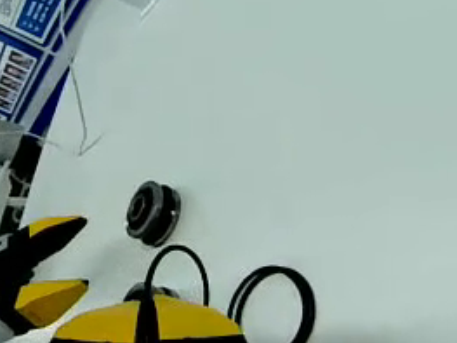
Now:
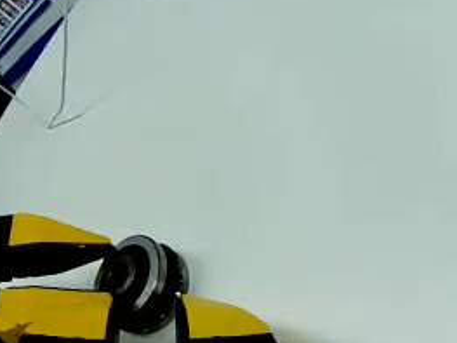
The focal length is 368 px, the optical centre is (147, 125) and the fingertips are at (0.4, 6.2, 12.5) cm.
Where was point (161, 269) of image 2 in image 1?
[160, 198]
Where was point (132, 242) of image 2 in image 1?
[145, 186]
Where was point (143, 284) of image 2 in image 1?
[153, 206]
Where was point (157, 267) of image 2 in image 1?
[158, 197]
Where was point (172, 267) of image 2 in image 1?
[168, 196]
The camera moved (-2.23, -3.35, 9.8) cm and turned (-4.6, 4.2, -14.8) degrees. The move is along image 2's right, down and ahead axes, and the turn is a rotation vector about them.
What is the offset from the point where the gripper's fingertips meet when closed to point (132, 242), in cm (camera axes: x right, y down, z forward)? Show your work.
Match in image 1: (145, 186)
Lens distortion: small
Corrected for the turn = (145, 186) rotated by (4.6, -4.2, 14.8) degrees = (107, 151)
Shift in y = 151 - 242 = -91 px
Pixels from centre = 151 - 125 = 26 px
Depth = (focal length * move down - pixels from centre * move ahead) / shift = (368 * (-3.35) - 26 * 9.8) / (-91) = (-1232.8 - 254.8) / (-91) = -1487.6 / (-91) = 16.3 cm
Right of the camera ≈ -0.7 cm
Down from the camera ≈ 5.4 cm
Offset = (right, down, depth) - fingertips = (-0.7, 5.4, 16.3) - (0.4, 6.2, 12.5) = (-1.1, -0.8, 3.8) cm
Would the fingertips close on that exact spot? no
